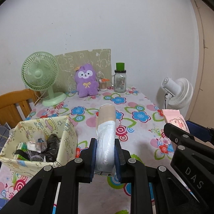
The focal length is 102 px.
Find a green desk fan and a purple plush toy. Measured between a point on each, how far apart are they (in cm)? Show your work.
Green desk fan: at (41, 77), depth: about 41.0 cm
Purple plush toy: at (86, 80), depth: about 57.0 cm
Offset across the image: about 20.4 cm
Depth offset = 57.0 - 41.0 = 16.0 cm
Distance = sqrt(offset across the image^2 + depth offset^2) = sqrt(20.4^2 + 16.0^2) = 25.9 cm
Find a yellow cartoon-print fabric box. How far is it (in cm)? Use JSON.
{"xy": [39, 148], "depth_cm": 19.4}
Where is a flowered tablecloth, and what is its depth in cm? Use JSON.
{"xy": [135, 128], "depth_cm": 35.0}
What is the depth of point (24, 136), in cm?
26.1
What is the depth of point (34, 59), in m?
0.352
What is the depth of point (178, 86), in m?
0.621
